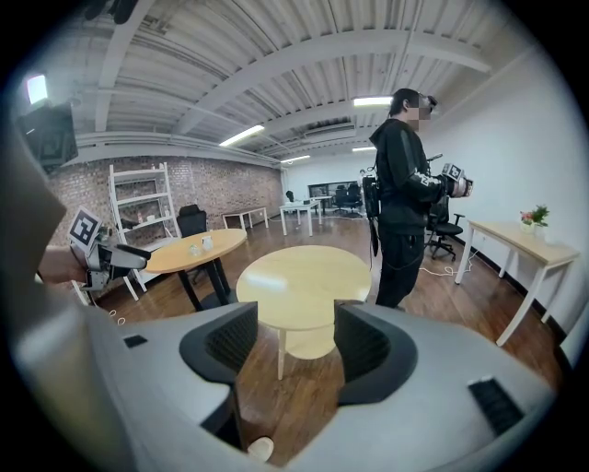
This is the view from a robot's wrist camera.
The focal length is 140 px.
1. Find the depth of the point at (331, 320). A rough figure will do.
14 inches
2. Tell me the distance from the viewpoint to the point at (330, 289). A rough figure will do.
19 inches
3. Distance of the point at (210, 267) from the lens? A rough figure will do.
40 inches
